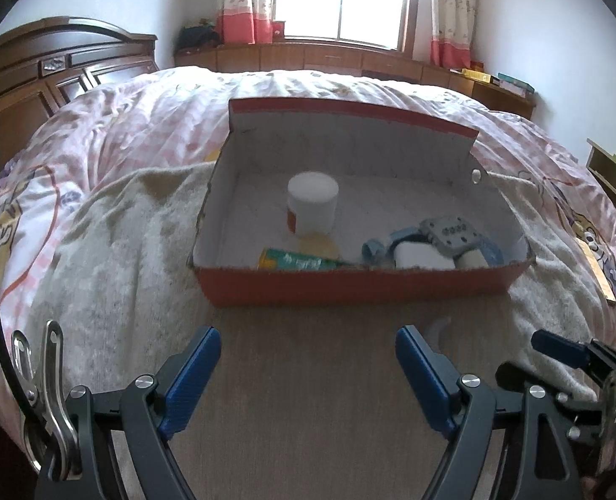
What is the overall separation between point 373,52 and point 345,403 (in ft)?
8.42

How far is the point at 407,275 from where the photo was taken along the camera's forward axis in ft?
0.50

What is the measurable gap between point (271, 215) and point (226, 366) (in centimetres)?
14.1

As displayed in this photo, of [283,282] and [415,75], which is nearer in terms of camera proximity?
[283,282]

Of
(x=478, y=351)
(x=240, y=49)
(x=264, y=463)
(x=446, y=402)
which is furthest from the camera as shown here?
(x=240, y=49)

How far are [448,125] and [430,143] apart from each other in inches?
1.23

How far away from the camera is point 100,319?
14.8cm

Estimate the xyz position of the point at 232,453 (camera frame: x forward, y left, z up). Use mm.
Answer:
(116, 46, -123)

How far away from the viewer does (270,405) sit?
140 millimetres

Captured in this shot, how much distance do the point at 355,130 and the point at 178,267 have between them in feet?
0.70

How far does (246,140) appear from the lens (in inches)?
9.71

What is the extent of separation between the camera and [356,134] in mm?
249

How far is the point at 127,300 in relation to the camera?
16.7 centimetres

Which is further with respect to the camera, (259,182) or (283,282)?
(259,182)

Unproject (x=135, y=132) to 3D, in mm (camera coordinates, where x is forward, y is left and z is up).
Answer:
(406, 352, 244)

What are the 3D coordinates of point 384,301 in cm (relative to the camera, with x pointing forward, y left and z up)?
(18.4, -5.7, -3.8)

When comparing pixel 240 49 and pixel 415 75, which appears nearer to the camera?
pixel 240 49

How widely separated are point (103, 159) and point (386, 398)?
0.56 meters

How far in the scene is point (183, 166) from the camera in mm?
288

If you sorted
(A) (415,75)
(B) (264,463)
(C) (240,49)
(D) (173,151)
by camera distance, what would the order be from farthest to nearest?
(A) (415,75) > (C) (240,49) > (D) (173,151) > (B) (264,463)

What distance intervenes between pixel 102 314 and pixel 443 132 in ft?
1.21

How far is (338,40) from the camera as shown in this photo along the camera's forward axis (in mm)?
2006

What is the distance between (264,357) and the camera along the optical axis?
160 mm
